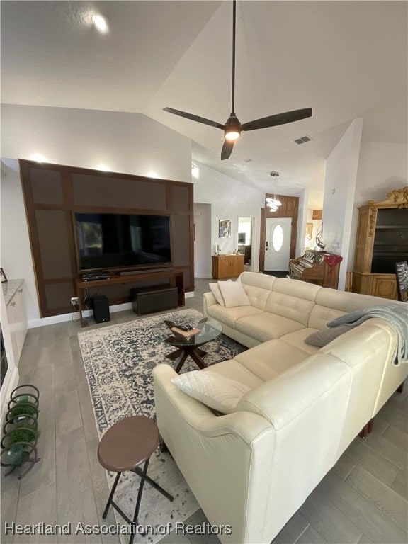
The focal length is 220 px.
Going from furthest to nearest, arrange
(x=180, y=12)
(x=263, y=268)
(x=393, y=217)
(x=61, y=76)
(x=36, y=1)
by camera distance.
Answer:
(x=263, y=268) → (x=393, y=217) → (x=61, y=76) → (x=180, y=12) → (x=36, y=1)

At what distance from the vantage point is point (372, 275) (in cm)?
407

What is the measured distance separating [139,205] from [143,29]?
8.00 ft

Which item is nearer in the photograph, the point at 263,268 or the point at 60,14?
the point at 60,14

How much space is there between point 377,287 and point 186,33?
4744mm

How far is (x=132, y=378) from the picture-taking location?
227cm

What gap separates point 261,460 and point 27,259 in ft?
13.2

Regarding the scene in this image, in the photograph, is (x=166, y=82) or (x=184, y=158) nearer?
(x=166, y=82)

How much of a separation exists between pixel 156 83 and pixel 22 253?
3161 millimetres

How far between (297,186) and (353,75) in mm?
4666

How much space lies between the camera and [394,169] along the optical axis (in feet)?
13.6

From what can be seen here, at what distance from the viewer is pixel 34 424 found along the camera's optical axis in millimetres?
1585

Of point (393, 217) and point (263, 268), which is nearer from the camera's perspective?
point (393, 217)

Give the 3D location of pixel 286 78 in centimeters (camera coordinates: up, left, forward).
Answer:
(230, -99, 263)

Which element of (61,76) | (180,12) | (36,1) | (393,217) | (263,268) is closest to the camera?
(36,1)

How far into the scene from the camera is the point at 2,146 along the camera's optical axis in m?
3.09

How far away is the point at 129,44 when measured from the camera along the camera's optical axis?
2283mm

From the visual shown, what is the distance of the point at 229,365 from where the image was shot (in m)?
1.77

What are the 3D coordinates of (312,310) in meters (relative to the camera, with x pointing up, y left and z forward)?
(-0.43, -1.22, 2.47)

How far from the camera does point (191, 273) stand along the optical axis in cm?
512

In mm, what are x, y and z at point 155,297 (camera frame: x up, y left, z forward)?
(-478, 897, 4070)

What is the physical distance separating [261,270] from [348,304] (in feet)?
20.8

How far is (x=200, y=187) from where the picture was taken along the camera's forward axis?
21.1ft
